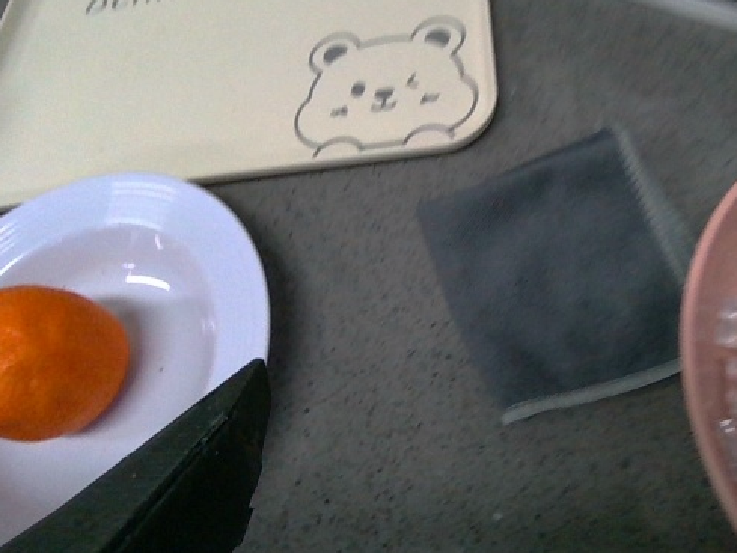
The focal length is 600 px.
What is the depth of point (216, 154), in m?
0.371
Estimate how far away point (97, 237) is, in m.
0.336
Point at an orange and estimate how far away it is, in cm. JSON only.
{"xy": [51, 353], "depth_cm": 26.2}
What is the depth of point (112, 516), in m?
0.065
